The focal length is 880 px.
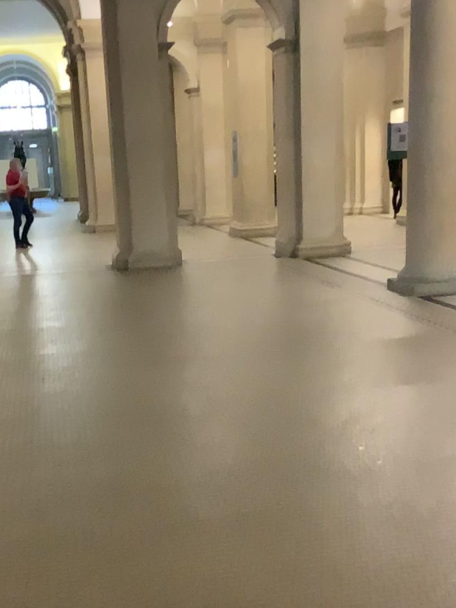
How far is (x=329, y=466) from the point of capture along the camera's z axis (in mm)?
4411

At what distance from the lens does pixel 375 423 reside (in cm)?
500

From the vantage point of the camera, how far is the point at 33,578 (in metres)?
3.29

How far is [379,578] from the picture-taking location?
3.23m

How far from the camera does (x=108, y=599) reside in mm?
3125

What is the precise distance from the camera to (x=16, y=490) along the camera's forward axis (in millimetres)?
4199

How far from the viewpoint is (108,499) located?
161 inches

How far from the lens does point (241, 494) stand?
4086mm
